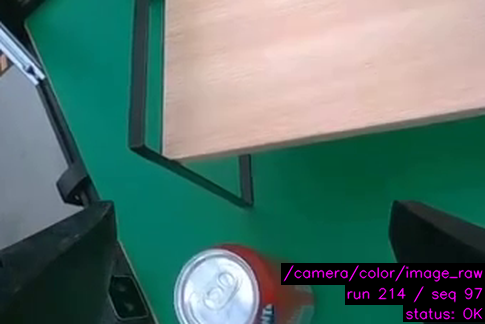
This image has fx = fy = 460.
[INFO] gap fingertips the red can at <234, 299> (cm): 18
